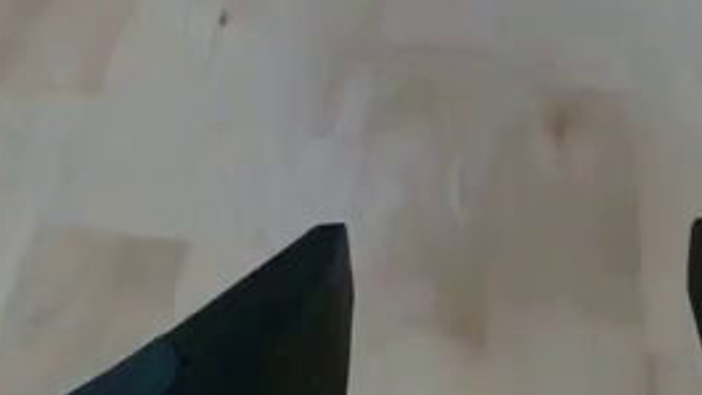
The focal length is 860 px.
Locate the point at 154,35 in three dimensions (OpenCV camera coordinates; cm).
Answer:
(-7.1, -5.9, 31.7)

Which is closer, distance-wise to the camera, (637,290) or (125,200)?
(637,290)

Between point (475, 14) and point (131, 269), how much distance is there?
153 millimetres

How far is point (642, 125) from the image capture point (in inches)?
11.50

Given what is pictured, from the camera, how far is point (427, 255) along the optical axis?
10.59 inches

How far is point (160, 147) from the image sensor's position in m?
0.292

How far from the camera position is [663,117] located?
0.961 feet

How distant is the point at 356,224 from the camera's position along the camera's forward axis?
0.275 m

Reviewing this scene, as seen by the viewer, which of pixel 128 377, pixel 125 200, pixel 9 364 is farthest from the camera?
pixel 125 200

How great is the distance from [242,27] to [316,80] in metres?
0.038

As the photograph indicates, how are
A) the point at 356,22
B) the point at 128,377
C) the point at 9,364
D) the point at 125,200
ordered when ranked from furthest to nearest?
1. the point at 356,22
2. the point at 125,200
3. the point at 9,364
4. the point at 128,377

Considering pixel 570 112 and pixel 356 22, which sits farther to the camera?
pixel 356 22

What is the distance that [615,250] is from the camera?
267 millimetres

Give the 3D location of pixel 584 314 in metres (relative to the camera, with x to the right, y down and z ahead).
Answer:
(0.070, 0.035, 0.258)

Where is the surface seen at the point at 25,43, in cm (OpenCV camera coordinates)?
(-11.6, -5.6, 31.5)

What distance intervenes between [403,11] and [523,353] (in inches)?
5.43

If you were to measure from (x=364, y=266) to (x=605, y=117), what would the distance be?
101 mm

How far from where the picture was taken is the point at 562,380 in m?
0.247

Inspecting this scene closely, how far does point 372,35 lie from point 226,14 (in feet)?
0.182

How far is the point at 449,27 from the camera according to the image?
317mm

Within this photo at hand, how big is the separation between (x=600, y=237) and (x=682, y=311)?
1.31 inches

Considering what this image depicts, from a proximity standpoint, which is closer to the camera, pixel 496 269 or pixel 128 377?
pixel 128 377

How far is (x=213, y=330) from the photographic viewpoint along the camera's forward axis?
3.10 inches
